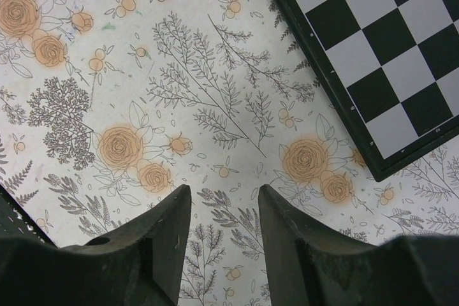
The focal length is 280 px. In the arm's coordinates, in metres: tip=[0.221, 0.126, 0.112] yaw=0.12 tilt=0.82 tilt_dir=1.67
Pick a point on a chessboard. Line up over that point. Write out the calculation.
Chessboard: pixel (398, 53)
Going straight down, the gripper lands at: (222, 169)
Gap right in the image ≈ 0.150 m
Gap up in the image ≈ 0.101 m
Image right, in the arm's axes = (cos(yaw), sin(yaw)) = (cos(0.12), sin(0.12)) = (0.993, 0.120)
Image up, in the arm's axes = (-sin(yaw), cos(yaw)) = (-0.120, 0.993)
Move = gap right · image right + gap up · image up = 0.150 · (0.993, 0.120) + 0.101 · (-0.120, 0.993) = (0.137, 0.118) m
Goal = tip + move = (0.221, 0.126) + (0.137, 0.118) = (0.358, 0.244) m
Distance to move = √(0.137² + 0.118²) = 0.181 m
Lined up to begin with (within 0.02 m)? 0.181 ≥ 0.02, so no
